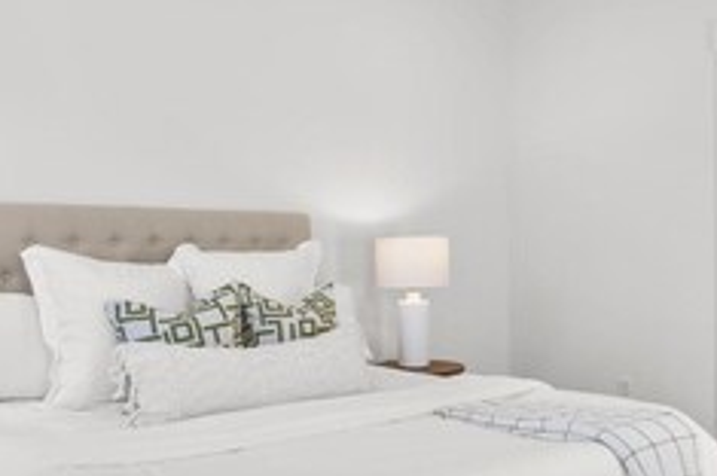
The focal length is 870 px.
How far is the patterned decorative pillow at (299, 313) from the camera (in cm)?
290.0
